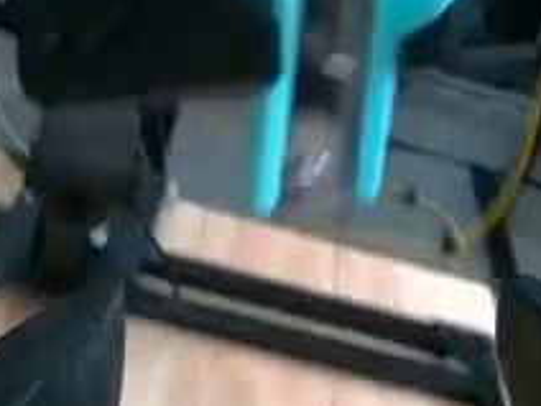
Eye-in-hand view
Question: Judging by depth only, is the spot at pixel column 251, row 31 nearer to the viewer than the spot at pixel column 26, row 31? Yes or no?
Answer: Yes.

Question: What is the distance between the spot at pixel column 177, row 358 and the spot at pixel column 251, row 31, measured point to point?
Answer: I'd say 55.9cm.

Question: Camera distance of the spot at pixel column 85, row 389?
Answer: It's roughly 8.6cm from the lens.

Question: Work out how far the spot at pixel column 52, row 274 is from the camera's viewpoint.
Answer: 65.9cm or so.

